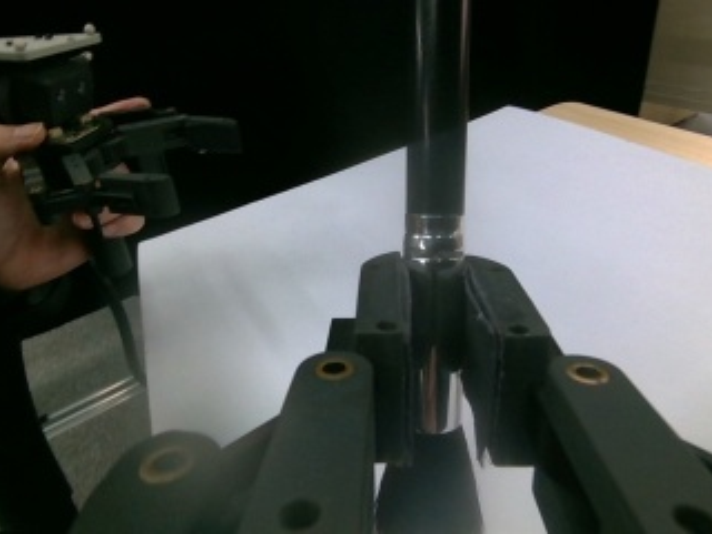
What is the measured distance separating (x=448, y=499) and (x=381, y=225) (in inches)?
14.92

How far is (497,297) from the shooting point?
80 millimetres

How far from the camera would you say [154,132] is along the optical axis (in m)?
0.342

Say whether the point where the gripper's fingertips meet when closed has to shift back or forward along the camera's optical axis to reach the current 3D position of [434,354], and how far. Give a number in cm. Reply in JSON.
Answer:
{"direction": "back", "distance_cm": 2.5}

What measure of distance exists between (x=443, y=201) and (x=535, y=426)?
0.038m

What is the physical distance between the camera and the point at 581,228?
384 millimetres

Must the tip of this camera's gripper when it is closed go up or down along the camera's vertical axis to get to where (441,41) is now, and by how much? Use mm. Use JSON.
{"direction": "up", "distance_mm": 42}

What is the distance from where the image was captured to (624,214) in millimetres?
386

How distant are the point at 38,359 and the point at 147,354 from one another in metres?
1.547

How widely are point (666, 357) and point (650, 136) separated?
36.1cm

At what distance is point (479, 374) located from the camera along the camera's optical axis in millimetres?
79

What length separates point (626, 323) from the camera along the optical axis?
29.4 cm

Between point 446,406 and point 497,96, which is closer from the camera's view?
point 446,406

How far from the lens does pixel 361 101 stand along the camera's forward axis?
1.005m

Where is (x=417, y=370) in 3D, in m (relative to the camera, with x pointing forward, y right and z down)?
(0.088, 0.011, 0.019)

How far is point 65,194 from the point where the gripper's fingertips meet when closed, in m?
0.240

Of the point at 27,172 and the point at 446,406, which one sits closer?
the point at 446,406

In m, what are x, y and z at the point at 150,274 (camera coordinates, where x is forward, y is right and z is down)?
(0.477, -0.196, 0.007)

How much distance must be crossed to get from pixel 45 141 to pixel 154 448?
0.304m

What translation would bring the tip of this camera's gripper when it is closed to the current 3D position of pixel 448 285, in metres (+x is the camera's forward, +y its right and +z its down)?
(-0.028, 0.000, -0.003)

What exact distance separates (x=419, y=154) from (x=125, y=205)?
9.41 inches

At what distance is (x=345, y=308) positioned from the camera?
36.8cm

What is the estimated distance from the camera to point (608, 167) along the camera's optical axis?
45.0 centimetres

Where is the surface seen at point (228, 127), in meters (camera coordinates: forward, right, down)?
(0.354, -0.091, -0.100)

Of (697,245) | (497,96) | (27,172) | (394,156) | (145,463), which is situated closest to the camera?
(145,463)

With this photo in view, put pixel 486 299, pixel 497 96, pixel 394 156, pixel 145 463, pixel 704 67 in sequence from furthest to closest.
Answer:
1. pixel 704 67
2. pixel 497 96
3. pixel 394 156
4. pixel 486 299
5. pixel 145 463

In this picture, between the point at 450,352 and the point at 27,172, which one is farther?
the point at 27,172
